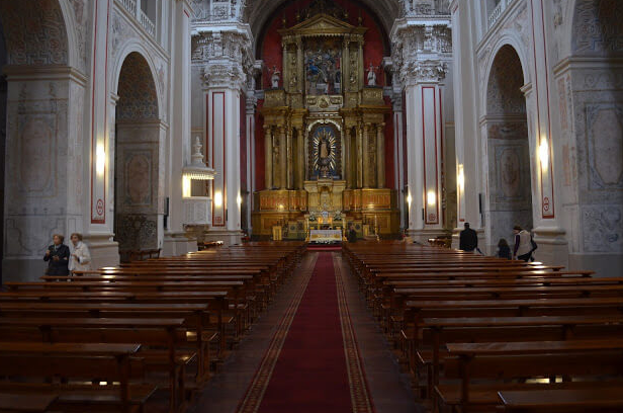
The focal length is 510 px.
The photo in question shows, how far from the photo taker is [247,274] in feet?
21.7

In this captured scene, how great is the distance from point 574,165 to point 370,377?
20.5ft

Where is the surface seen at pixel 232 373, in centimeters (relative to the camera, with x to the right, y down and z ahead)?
(-70, 146, 448)

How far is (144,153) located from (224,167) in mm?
6200

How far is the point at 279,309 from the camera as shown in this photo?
7960 mm

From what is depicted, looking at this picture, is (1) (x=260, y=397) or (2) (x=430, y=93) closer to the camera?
(1) (x=260, y=397)

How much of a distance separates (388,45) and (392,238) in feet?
34.4

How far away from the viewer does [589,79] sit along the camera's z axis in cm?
873

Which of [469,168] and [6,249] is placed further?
[469,168]

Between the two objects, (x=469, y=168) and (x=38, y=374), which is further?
(x=469, y=168)

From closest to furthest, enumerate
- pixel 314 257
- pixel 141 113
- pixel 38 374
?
pixel 38 374 → pixel 141 113 → pixel 314 257

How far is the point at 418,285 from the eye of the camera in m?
5.19

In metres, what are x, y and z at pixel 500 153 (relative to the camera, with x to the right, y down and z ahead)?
(4.65, -1.31, 12.63)

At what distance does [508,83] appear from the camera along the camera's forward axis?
12595mm

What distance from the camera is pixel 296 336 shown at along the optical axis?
5903mm

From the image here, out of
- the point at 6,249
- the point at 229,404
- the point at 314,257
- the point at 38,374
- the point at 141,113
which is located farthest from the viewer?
the point at 314,257

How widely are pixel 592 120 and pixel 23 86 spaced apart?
9.74 m

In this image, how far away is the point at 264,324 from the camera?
6748 mm

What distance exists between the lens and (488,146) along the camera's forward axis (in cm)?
1262

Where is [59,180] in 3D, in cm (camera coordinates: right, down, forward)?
(-426, -44, 862)

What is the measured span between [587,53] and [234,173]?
1304 centimetres

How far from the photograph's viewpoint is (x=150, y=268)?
7391mm

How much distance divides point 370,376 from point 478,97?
423 inches
